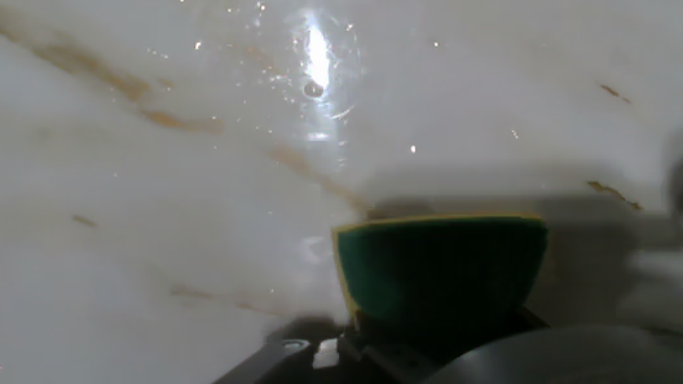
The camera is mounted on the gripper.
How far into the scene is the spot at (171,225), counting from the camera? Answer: 21.5 centimetres
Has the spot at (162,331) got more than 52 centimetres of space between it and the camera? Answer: Nope
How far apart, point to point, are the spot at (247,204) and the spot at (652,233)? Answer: 14.7 centimetres
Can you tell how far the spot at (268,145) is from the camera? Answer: 21.2 centimetres
